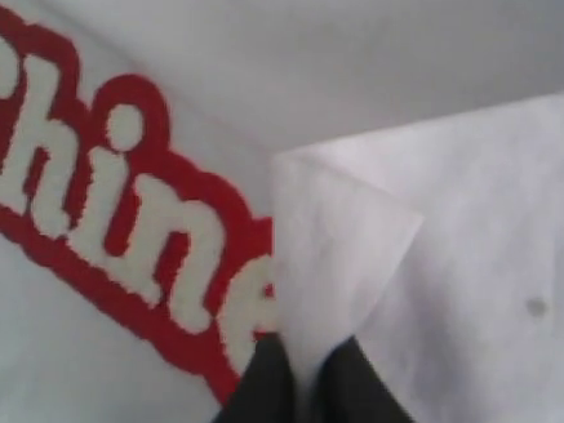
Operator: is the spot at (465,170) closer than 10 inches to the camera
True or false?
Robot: True
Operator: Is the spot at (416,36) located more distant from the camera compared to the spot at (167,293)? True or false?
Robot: False
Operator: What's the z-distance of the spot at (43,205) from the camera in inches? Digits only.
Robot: 10.2
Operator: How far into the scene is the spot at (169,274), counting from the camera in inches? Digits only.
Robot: 8.9
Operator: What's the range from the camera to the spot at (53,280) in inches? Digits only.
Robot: 10.1
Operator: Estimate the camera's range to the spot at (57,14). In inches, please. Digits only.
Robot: 10.2
